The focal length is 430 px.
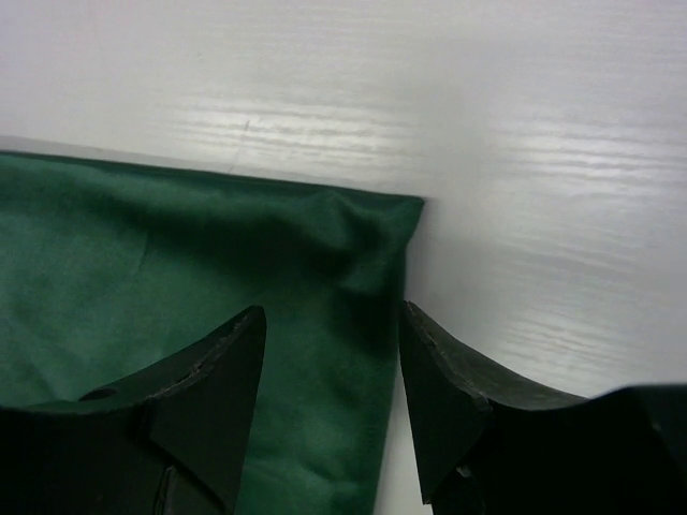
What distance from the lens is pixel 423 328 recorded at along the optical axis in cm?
11.6

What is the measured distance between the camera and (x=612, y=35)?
0.13 metres

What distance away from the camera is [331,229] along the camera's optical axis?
0.17 metres

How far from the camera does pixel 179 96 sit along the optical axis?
177 mm

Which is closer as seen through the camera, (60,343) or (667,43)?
(667,43)

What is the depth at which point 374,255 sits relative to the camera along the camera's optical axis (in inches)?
6.57

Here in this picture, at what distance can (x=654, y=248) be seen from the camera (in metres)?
0.14

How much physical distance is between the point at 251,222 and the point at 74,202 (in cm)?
9.1

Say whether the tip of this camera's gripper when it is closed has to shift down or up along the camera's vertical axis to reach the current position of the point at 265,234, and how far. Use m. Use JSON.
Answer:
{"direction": "up", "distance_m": 0.030}

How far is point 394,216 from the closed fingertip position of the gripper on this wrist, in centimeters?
4.4

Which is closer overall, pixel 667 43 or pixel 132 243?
pixel 667 43

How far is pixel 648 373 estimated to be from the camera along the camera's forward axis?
15.4 cm

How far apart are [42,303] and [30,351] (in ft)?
0.11

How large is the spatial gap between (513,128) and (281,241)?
9.8cm

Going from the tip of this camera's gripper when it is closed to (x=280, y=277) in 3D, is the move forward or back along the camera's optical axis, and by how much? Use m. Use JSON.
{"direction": "forward", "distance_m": 0.032}

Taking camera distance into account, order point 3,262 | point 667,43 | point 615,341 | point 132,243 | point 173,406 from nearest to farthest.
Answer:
point 173,406
point 667,43
point 615,341
point 132,243
point 3,262

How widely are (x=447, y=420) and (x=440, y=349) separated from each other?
0.02m

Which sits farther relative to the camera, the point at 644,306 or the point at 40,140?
the point at 40,140

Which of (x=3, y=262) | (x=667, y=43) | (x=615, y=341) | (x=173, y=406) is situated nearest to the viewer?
(x=173, y=406)

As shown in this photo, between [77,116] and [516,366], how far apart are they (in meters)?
0.22

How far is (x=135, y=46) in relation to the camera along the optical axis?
17.7cm

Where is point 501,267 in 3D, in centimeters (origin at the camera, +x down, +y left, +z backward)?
(0.3, -5.9, -15.9)

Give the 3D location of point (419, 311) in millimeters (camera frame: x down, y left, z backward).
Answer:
(16, -23, -135)

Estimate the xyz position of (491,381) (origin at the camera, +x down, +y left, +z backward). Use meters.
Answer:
(0.023, -0.028, -0.081)

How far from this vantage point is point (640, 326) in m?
0.15

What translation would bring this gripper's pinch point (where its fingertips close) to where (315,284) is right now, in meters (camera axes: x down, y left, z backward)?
(-0.009, 0.008, -0.028)

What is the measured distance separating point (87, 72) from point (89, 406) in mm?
177
